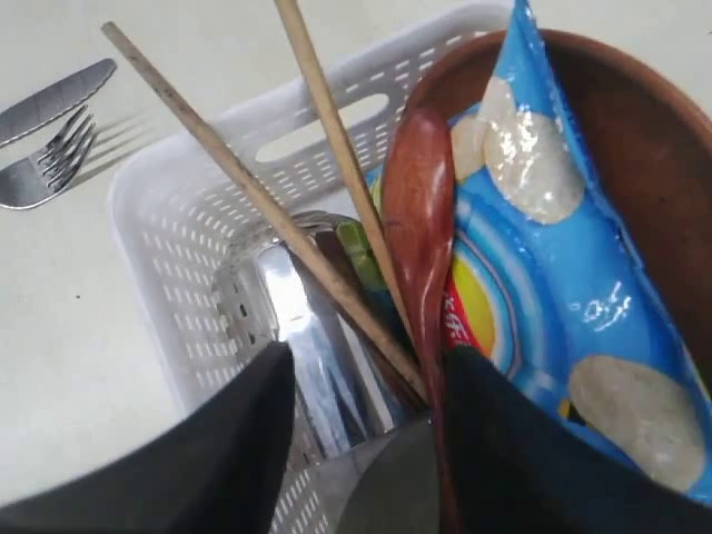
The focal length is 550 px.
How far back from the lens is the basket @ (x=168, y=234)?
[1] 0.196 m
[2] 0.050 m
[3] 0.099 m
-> [1] 0.196 m
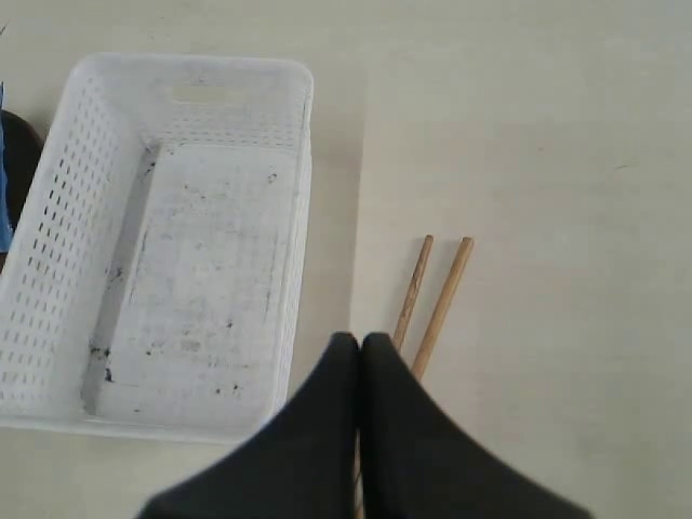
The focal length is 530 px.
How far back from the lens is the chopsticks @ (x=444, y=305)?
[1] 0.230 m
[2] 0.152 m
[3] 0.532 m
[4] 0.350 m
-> [4] 0.350 m
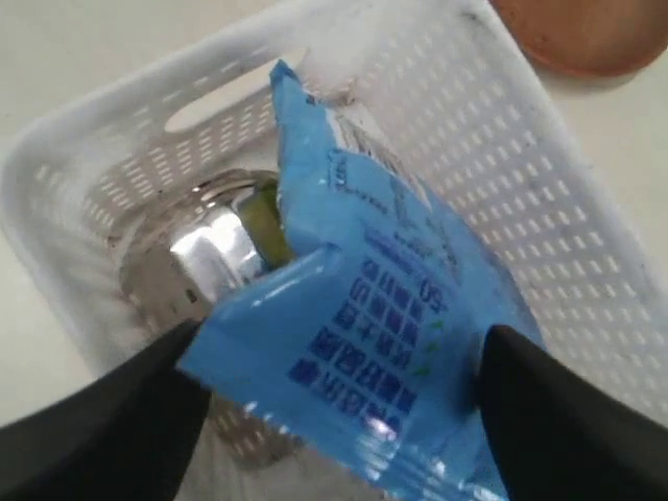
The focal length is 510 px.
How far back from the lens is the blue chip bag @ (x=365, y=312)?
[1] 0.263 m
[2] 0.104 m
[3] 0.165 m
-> [2] 0.104 m
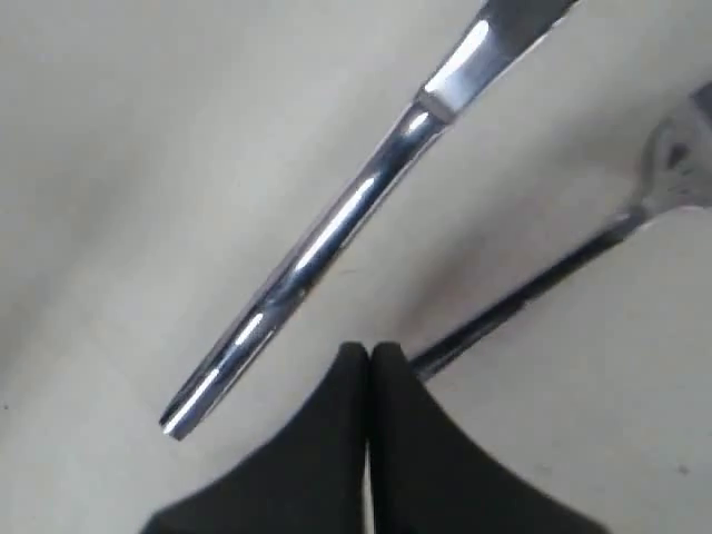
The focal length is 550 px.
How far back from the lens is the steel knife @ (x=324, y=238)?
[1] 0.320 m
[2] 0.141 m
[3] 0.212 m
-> [2] 0.141 m
